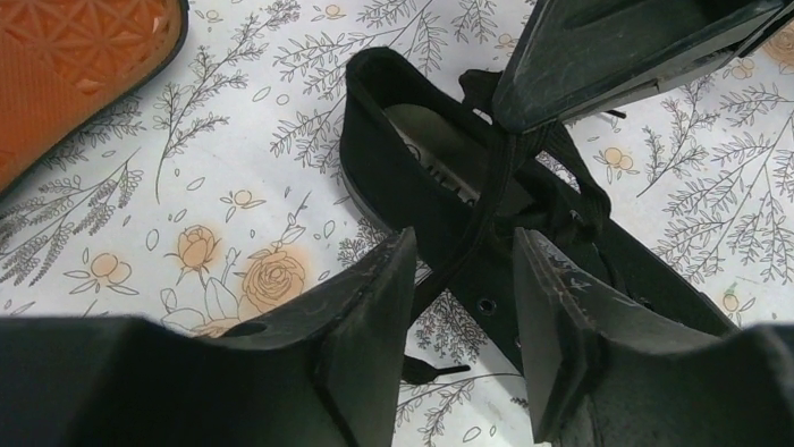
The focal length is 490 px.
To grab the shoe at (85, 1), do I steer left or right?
left
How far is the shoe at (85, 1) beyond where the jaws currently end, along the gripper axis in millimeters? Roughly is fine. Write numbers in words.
one hundred four millimetres
